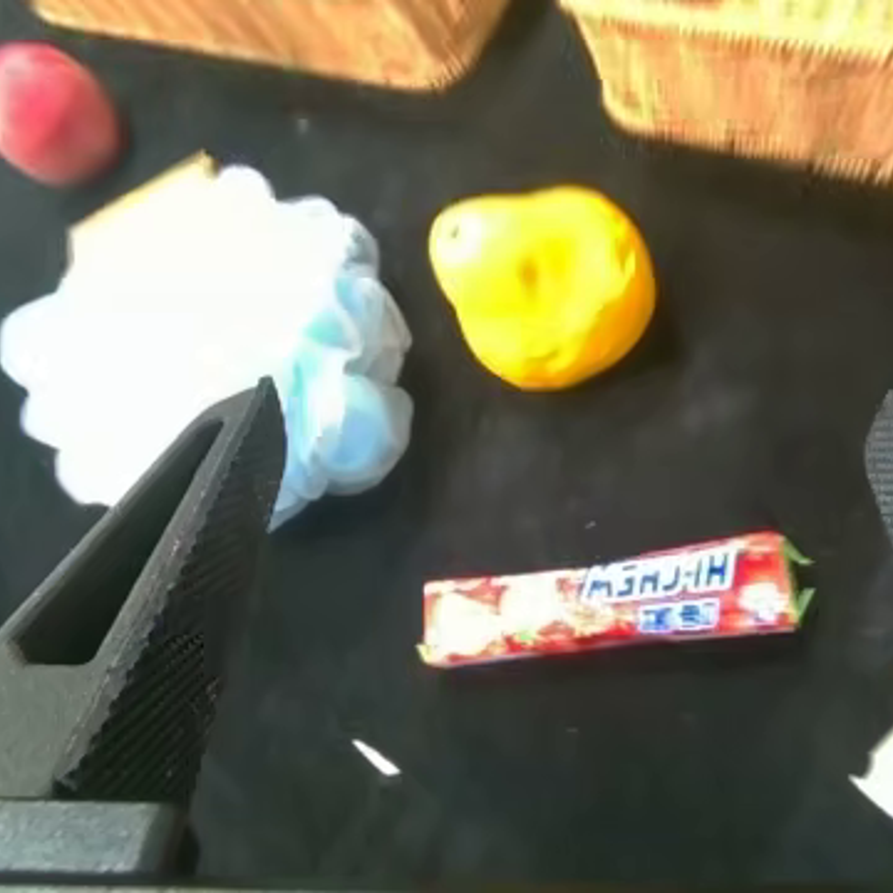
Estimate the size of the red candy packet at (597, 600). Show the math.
True span ≈ 12.6 cm
Edge pixels: (424, 618), (792, 580)
Span in the image = √((792 - 424)² + (618 - 580)²) = 370 px
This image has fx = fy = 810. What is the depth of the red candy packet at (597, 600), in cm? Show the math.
Depth = focal length × true span / span in the image = 810 × 12.6 / 370 = 27.6 cm
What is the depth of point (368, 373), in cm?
31.1
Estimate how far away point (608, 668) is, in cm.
26.9
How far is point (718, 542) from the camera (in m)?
0.270
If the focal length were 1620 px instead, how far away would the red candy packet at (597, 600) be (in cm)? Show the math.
Depth = focal length × true span / span in the image = 1620 × 12.6 / 370 = 55.2 cm
